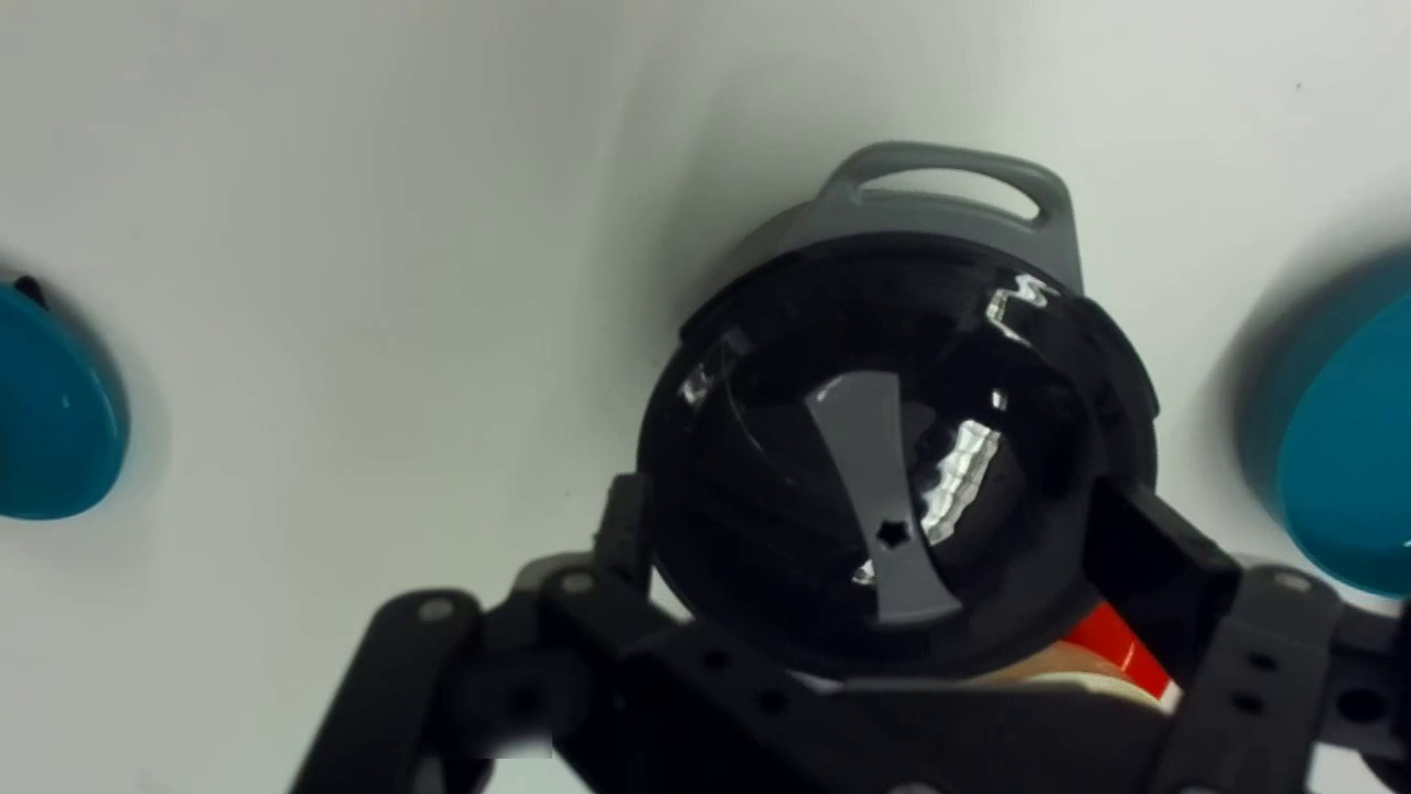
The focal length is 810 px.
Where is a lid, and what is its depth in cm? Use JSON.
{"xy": [904, 398], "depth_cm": 16.7}
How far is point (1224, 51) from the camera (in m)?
0.222
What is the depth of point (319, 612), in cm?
32.4
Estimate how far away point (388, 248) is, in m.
0.260
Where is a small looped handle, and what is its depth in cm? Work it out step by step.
Position in the image: (850, 211)
Endpoints: (821, 193), (1075, 228)
Span in pixels = √((1075 − 821)² + (228 − 193)²) = 256 px
Actual span ≈ 5.1 cm
Depth = focal length × actual span / span in pixels = 810 × 5.1 / 256 = 16.1 cm
